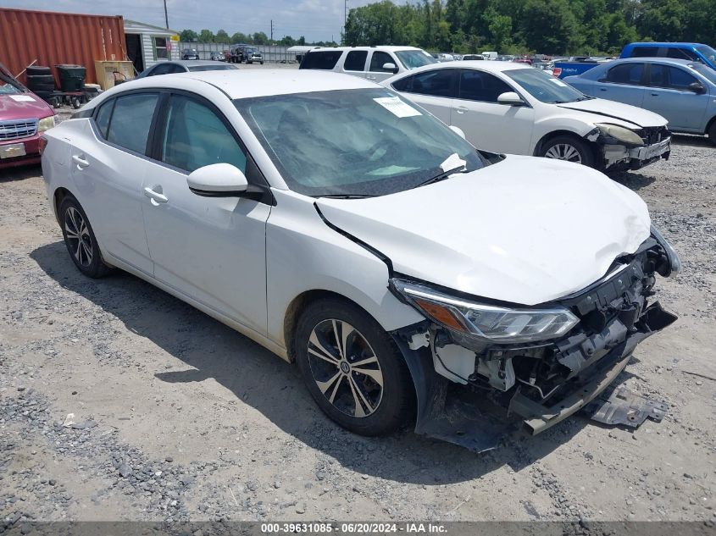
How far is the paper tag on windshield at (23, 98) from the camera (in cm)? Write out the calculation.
Endpoints: (10, 98), (32, 98)
True size ≈ 35.5 cm
Size in the image = 32 − 10 = 22 px
Focal length ≈ 580 px
Depth = focal length × true size / size in the image = 580 × 35.5 / 22 = 935.9 cm
